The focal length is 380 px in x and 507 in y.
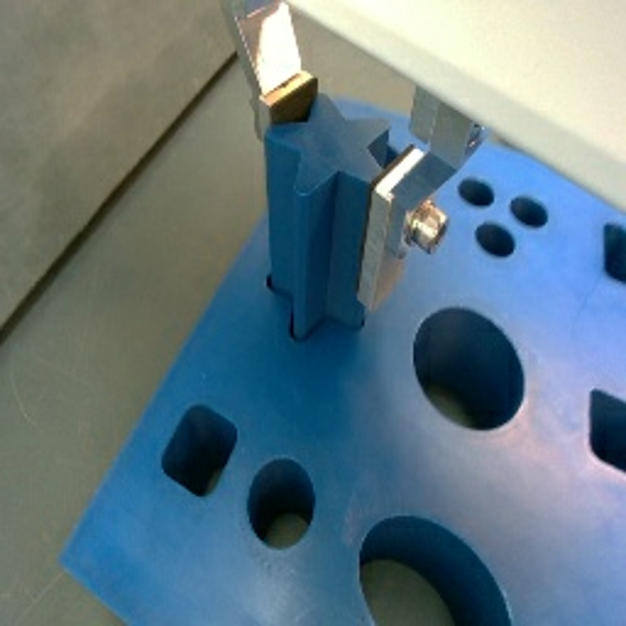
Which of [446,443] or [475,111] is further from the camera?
[446,443]

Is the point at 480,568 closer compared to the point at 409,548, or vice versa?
the point at 480,568

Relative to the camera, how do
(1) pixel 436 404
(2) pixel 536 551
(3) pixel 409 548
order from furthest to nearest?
(1) pixel 436 404
(3) pixel 409 548
(2) pixel 536 551

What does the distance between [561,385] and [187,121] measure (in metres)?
0.307

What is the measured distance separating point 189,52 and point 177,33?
1.4 centimetres

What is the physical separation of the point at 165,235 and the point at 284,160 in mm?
165

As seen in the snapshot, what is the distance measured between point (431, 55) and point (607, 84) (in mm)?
30

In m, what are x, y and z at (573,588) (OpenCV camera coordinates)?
(0.082, 0.063, 0.117)

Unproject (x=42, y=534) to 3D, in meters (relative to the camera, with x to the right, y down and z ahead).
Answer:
(-0.122, 0.076, 0.175)

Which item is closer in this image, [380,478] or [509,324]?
[380,478]

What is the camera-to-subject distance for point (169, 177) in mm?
293

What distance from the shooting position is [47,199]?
24.8cm

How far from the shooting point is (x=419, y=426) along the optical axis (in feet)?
0.463

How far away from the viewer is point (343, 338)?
15.6cm

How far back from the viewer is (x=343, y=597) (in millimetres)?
112

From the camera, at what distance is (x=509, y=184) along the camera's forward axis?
0.207m

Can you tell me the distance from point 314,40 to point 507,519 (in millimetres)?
374

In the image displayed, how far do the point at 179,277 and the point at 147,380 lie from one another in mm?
57

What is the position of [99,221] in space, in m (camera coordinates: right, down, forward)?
(-0.148, -0.051, 0.273)

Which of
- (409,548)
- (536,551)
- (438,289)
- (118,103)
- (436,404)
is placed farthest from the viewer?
(118,103)

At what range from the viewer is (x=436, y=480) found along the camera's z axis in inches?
5.24

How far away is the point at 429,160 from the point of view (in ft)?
0.352

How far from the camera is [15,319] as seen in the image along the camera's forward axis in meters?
0.233
